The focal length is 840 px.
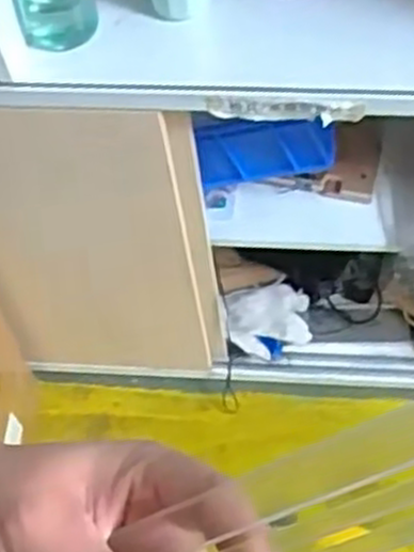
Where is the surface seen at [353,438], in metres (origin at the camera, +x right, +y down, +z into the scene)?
(0.242, 0.267, 1.381)

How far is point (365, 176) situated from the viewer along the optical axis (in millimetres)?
1217

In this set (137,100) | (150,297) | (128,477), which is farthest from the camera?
(150,297)

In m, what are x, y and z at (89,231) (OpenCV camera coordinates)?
(-0.168, -0.064, 1.216)

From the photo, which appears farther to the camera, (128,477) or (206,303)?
(206,303)

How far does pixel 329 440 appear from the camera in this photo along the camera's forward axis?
1397 mm

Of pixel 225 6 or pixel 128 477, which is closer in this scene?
pixel 128 477

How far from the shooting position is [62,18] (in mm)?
956

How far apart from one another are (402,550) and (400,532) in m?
0.028

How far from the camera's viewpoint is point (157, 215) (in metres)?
1.185

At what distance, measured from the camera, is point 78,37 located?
3.134 feet

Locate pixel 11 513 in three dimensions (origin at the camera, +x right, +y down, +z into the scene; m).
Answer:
(-0.067, 0.081, 0.294)

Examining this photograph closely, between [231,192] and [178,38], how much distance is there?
0.311 m

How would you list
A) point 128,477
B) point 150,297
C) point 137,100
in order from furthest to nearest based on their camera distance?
point 150,297 > point 137,100 > point 128,477

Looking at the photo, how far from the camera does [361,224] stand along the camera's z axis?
3.915 ft

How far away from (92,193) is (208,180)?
161 millimetres

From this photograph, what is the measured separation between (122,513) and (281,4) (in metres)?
0.782

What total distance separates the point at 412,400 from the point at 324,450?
6.53 inches

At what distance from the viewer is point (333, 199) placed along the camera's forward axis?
1.206 metres

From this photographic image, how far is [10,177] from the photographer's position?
45.05 inches

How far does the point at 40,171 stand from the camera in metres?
1.129

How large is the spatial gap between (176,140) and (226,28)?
0.463 ft
